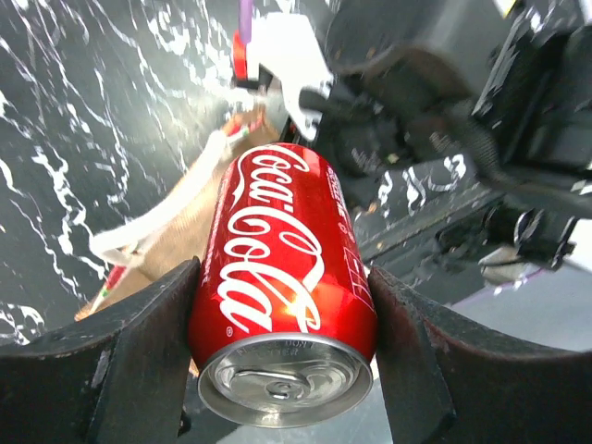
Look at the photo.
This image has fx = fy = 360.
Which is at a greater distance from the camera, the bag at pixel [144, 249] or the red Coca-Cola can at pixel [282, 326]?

The bag lies farther out.

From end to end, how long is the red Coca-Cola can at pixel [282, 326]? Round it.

around 11 centimetres

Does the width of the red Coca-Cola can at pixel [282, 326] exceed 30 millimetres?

yes

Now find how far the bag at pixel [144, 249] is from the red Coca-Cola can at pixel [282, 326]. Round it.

I get 22 centimetres.

